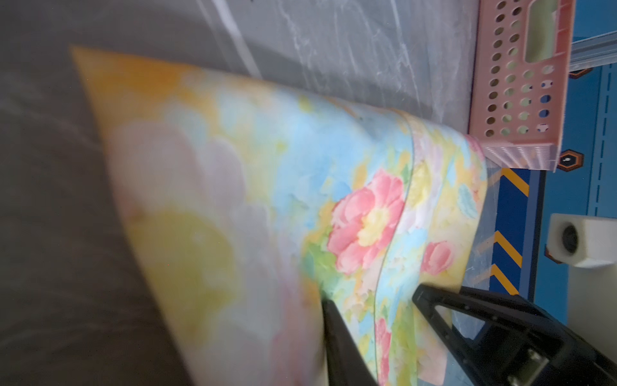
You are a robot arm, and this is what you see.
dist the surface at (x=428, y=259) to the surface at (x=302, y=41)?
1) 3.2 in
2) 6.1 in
2) 6.1 in
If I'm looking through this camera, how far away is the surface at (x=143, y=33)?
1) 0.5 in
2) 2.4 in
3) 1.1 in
2) 2.4 in
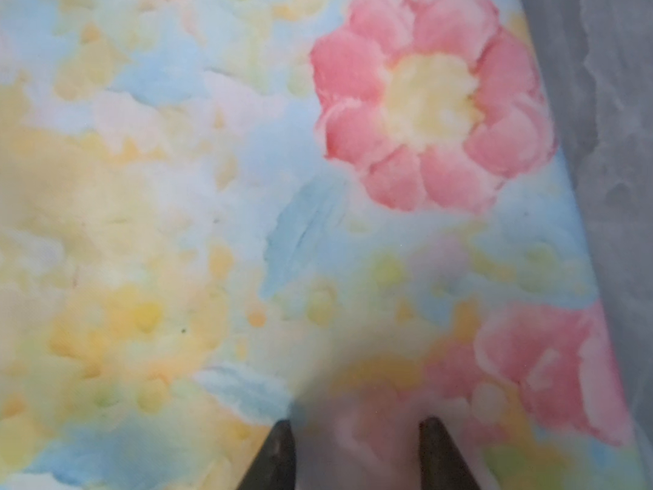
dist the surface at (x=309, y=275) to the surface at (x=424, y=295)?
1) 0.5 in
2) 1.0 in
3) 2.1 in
2) 1.0 in
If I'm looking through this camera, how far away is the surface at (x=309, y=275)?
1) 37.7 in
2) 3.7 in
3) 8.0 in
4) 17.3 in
2) 3.7 in
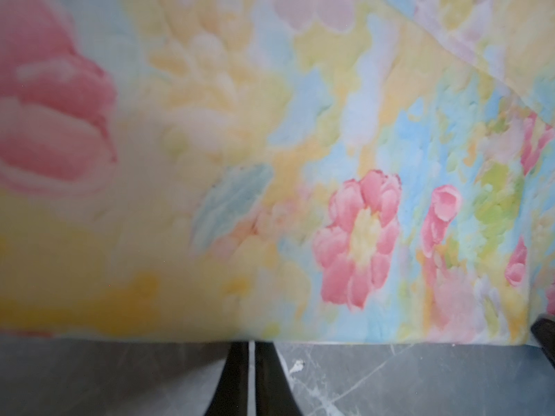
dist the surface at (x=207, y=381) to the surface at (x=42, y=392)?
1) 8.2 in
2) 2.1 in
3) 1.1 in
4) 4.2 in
2) 2.1 in
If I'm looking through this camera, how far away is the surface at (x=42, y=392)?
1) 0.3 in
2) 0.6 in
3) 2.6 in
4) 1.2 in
3) 2.6 in
